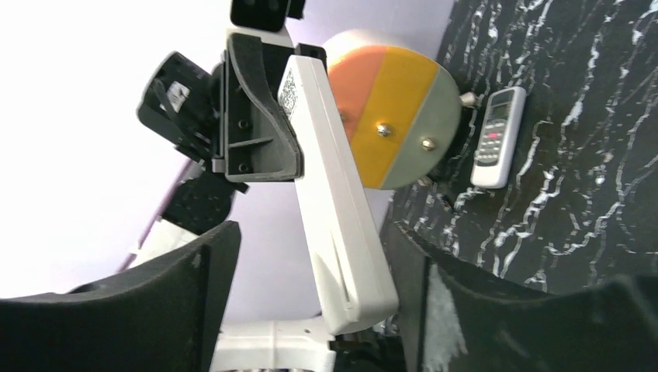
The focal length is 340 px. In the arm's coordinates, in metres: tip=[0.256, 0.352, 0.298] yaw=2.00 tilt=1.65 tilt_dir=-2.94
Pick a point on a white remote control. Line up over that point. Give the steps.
White remote control: pixel (494, 151)
Going straight down, the gripper lands at: (323, 232)
Error right in the image ≈ -0.036 m, after correcting for the viewing angle (in raw pixels, the point is right of the landing spot)
Error up in the image ≈ 0.268 m
Image right, in the arm's axes = (cos(yaw), sin(yaw)) = (cos(2.00), sin(2.00)) = (-0.416, 0.909)
Image up, in the arm's axes = (-sin(yaw), cos(yaw)) = (-0.909, -0.416)
Move = error right * image right + error up * image up = -0.036 * (-0.416, 0.909) + 0.268 * (-0.909, -0.416) = (-0.229, -0.144) m
New position = tip + move = (0.256, 0.352) + (-0.229, -0.144) = (0.027, 0.208) m
Distance to move = sqrt((-0.229)^2 + (-0.144)^2) = 0.271 m
Already lined up (within 0.02 m)? 0.271 >= 0.02, so no
